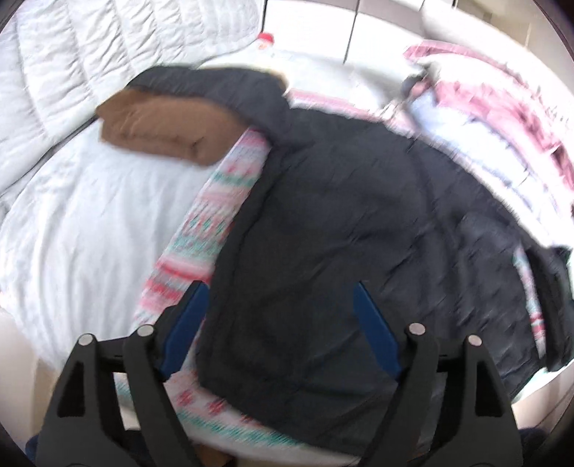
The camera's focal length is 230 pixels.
Input: Give an estimate of the distance between the spot at [117, 294] and the bed near [86, 222]. (Unit: centimetres) Roughly is fine. Tell me briefly.
Output: approx 12 cm
Input: For this photo, is the spot at [410, 234] or the spot at [117, 294] closer to the camera? Answer in a sentence.
Output: The spot at [117, 294] is closer to the camera.
Input: Checking: how far is the bed near [86, 222] from my camera right now? (Unit: centimetres) Roughly is fine. Tell me briefly.
Output: Maybe 21 cm.
Input: What's the distance to the spot at [139, 271] from the camera position? (Unit: centimetres) Roughly is fine. Answer in a sentence.
Output: I'd say 20 cm.
Input: camera to the spot at [153, 255] longer than camera to the spot at [240, 356]?
Output: yes
Input: Who's farther from the camera here, the spot at [282, 130] or the spot at [252, 331]? Answer in a sentence.
Output: My answer is the spot at [282, 130].
